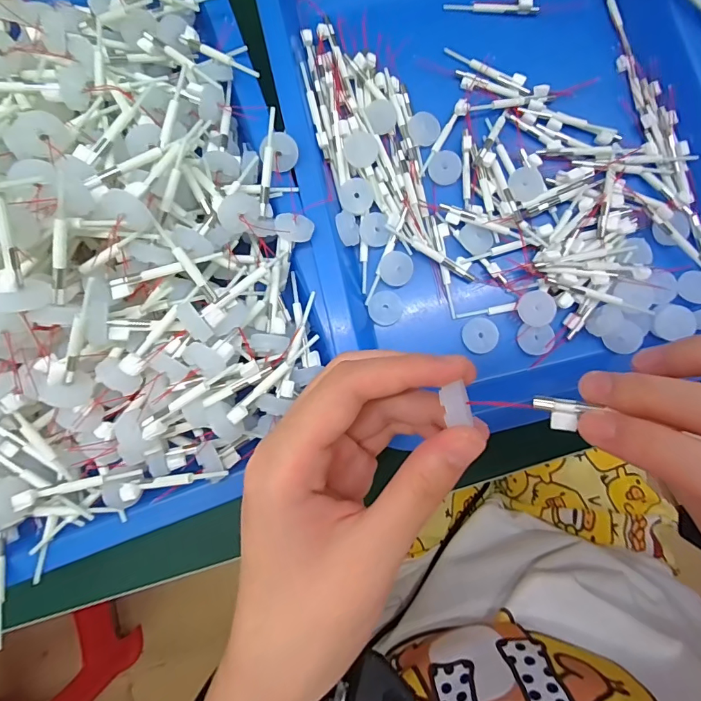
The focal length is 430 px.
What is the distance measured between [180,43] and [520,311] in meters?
0.255

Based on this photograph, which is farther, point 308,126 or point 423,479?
point 308,126

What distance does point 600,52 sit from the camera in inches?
10.17

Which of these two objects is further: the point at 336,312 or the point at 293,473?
the point at 336,312

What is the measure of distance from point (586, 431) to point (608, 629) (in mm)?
286

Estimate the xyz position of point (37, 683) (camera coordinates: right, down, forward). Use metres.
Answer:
(-0.663, 0.695, 1.067)

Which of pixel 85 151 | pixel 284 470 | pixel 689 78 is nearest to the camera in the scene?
pixel 284 470

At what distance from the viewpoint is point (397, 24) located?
0.265 m

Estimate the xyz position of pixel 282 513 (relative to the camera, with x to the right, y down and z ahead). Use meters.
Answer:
(-0.022, 0.051, 0.150)

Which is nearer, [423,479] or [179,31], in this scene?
[423,479]

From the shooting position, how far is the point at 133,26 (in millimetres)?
232

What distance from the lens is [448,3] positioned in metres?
0.266

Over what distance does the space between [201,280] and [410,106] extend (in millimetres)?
175

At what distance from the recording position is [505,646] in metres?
0.324

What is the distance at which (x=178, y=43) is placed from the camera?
23.9 cm

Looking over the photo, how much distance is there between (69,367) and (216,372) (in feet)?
0.215

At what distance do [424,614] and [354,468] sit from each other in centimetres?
27.1

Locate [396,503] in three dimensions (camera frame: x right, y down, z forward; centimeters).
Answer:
(1.6, 4.9, 15.2)

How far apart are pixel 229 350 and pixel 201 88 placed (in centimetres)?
14.8

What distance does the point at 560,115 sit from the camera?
0.253 meters

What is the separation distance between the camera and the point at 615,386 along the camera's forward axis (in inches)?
5.66

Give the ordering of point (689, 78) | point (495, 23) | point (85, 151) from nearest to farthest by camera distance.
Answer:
point (85, 151) → point (689, 78) → point (495, 23)

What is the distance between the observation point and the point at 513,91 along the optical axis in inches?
10.22
